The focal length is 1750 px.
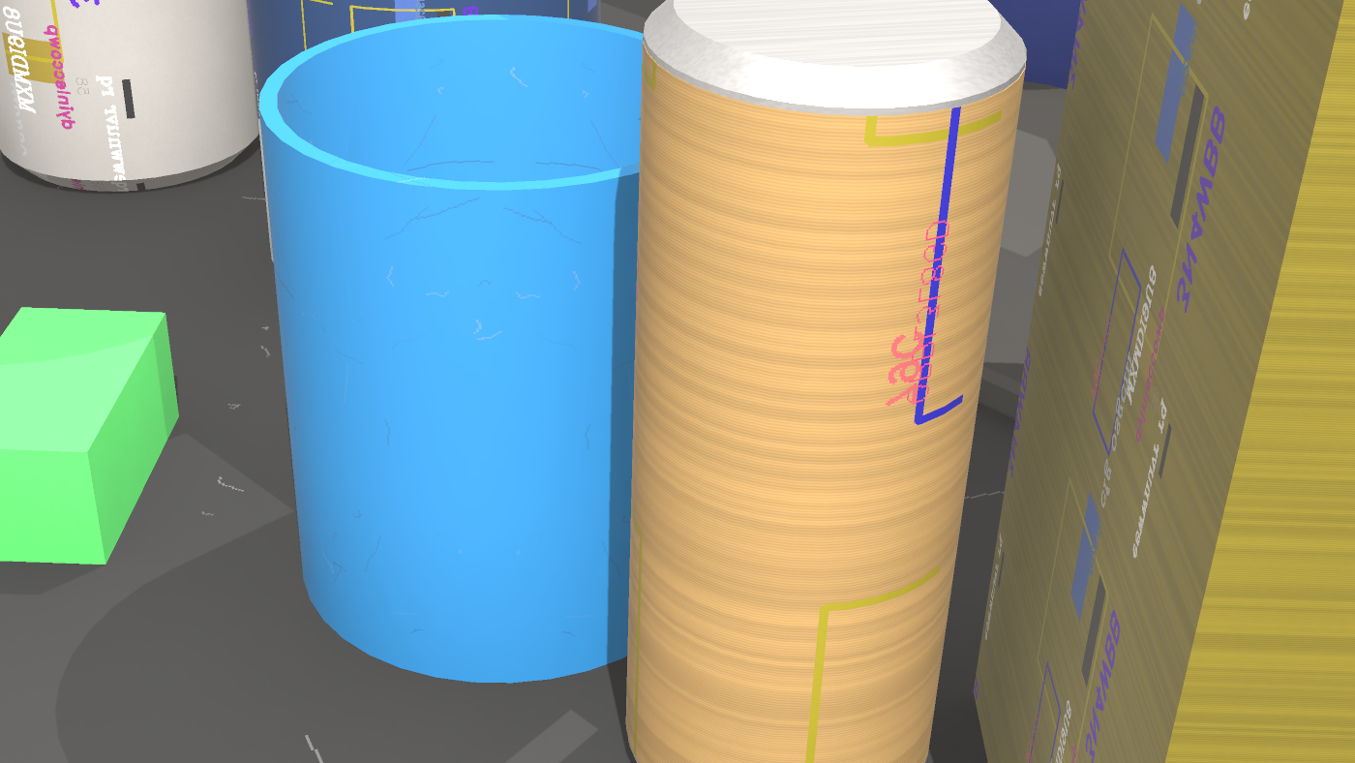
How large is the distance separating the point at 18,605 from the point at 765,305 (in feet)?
0.58

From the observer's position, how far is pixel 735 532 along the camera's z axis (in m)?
0.26

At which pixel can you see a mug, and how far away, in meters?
(462, 336), 0.284 meters

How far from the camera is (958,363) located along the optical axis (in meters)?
0.25

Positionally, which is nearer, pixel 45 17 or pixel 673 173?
pixel 673 173

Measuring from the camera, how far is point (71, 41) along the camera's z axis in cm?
46.7

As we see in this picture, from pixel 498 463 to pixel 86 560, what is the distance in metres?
0.10

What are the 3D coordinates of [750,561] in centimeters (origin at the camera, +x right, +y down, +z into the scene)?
(1.1, 2.6, 25.8)

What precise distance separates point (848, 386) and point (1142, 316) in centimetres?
4.3

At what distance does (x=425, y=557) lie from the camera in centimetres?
30.8

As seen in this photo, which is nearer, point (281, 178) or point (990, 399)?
point (281, 178)

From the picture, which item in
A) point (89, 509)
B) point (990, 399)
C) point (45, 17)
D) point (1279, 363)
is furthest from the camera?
point (45, 17)

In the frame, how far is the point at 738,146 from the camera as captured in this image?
227 millimetres

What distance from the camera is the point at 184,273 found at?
0.46 m

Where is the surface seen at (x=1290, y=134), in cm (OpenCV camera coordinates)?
(5.9, -2.4, 16.7)

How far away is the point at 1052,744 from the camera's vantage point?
0.26 meters

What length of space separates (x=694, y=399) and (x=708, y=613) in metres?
0.04

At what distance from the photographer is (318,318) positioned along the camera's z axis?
0.29 meters
